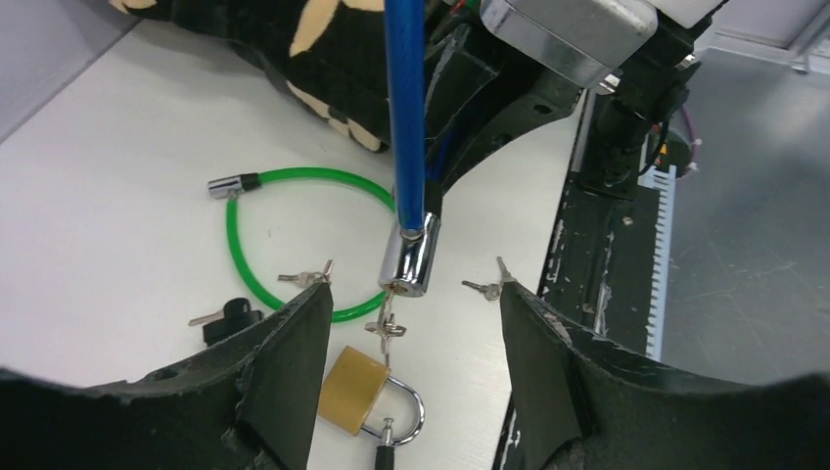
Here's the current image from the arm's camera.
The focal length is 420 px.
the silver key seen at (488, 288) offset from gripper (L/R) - Right by 76mm
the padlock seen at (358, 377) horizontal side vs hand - Left
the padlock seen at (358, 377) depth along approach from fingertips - 70mm
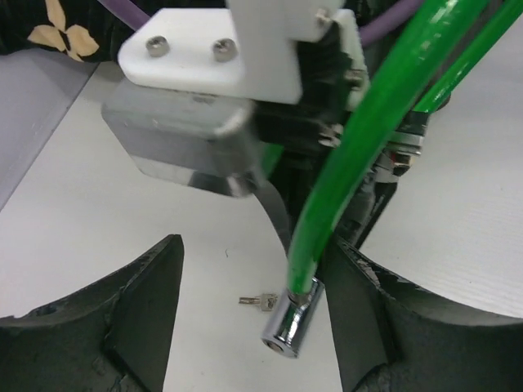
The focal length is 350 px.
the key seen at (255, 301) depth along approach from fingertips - 67mm
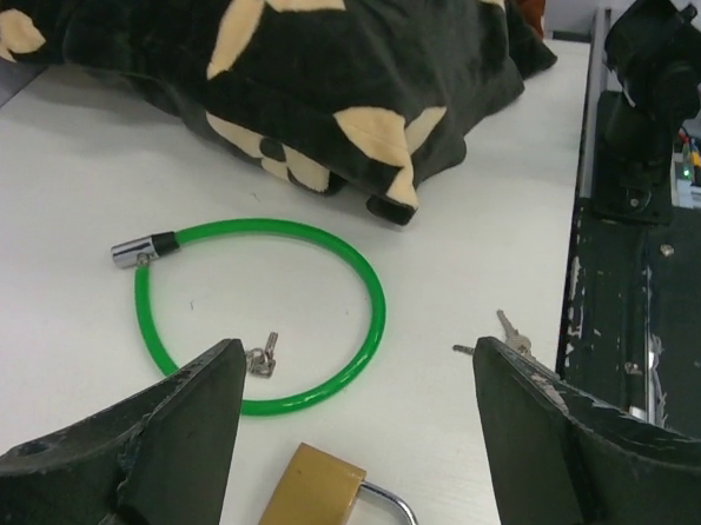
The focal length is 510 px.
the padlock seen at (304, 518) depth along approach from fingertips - 10mm
